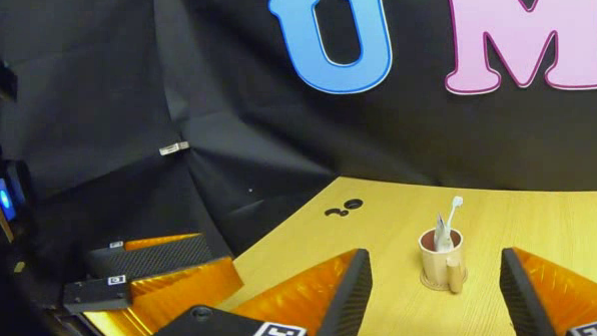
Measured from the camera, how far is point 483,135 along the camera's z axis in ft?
2.018

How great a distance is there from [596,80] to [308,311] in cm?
65.5

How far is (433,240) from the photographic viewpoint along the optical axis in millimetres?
515

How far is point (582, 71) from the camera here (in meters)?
0.397

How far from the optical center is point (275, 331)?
0.295 ft

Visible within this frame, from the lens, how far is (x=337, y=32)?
66.9 centimetres

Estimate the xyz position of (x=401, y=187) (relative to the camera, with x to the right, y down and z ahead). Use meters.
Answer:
(0.288, 0.065, 0.888)

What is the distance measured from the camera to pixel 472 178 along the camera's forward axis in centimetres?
71.1

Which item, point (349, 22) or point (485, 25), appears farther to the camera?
point (349, 22)

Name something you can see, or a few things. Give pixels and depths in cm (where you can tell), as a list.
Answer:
- toothbrush [455, 205]
- cup [441, 262]: 47.9 cm

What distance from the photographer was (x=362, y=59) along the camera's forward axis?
672 mm

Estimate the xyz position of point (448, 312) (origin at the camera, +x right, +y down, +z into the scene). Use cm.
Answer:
(21.3, 28.5, 45.1)

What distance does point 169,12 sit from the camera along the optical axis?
93.7 cm

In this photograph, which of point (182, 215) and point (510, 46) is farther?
point (182, 215)

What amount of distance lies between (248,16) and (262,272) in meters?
0.711

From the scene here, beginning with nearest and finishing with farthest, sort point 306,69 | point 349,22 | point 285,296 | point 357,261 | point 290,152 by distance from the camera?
point 285,296, point 357,261, point 349,22, point 306,69, point 290,152

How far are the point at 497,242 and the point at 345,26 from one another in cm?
62.1

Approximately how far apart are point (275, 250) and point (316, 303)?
27.02 inches
